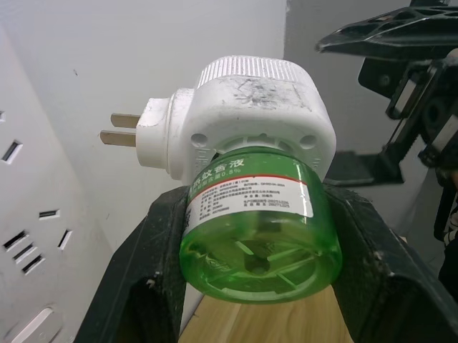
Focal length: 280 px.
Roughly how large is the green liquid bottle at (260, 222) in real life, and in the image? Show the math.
Real span ≈ 4.5 cm
Edges: (260, 147), (260, 303)
Span in the image = 303 - 147 = 156 px
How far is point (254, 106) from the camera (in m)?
0.082
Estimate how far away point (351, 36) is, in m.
0.114
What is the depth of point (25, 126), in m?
0.141
